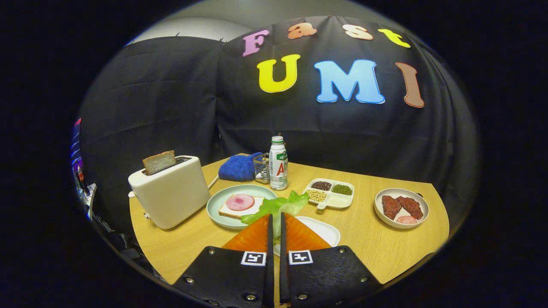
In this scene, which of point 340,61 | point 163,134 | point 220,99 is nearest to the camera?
point 340,61

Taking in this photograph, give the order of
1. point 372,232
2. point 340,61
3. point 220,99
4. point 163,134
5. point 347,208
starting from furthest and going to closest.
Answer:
point 220,99 > point 163,134 > point 340,61 > point 347,208 > point 372,232

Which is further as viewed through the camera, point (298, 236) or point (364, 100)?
point (364, 100)

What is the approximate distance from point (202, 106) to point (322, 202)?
1069mm

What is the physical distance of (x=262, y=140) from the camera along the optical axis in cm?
95.4

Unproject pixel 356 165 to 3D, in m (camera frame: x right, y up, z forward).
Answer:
(0.415, -0.037, 0.652)

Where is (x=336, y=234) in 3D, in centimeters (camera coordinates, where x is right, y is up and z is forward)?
(13.6, -19.7, 25.7)

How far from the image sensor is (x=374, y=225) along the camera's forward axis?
0.900 ft

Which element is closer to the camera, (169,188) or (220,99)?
(169,188)

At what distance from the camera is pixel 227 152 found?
3.705ft

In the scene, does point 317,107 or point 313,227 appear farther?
point 317,107

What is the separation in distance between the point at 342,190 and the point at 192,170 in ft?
1.710

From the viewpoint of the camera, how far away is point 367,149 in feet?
1.962

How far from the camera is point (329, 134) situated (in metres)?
0.694

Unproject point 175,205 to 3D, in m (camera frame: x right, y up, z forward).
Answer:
(-0.304, -0.156, 0.315)

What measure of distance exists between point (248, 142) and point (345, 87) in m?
0.786

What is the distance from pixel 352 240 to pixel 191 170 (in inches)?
19.45

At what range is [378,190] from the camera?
1.426 ft

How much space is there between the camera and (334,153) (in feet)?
2.317

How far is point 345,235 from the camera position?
26.6cm

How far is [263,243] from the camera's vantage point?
0.281 feet

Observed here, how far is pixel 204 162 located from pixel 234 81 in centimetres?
81.8

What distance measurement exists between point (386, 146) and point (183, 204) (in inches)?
34.54
